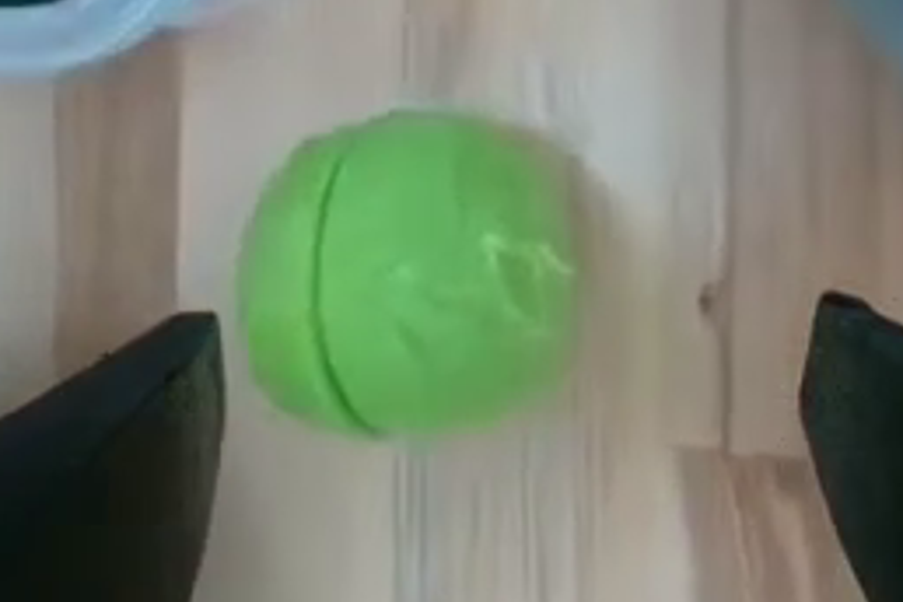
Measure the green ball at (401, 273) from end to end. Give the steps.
True size ≈ 5.0 cm
Edges: (236, 273), (579, 273)
Size in pixels = 579 − 236 = 343 px
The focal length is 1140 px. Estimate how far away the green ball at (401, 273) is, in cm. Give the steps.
Distance = focal length × true size ÷ size in pixels = 1140 × 5.0 ÷ 343 = 16.6 cm
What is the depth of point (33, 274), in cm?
22.2
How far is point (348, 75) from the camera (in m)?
0.20
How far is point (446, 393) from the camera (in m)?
0.16
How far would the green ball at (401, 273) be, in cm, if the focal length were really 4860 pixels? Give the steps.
Distance = focal length × true size ÷ size in pixels = 4860 × 5.0 ÷ 343 = 70.8 cm
